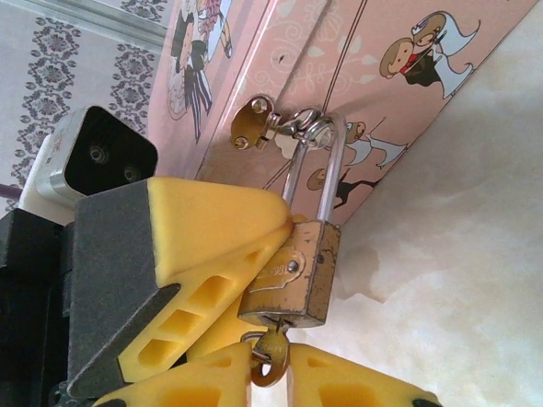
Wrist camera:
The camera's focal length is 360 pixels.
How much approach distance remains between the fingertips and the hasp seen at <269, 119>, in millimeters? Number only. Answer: 59
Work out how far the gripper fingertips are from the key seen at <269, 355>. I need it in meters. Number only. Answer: 0.004
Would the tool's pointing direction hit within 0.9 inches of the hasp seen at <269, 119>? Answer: no
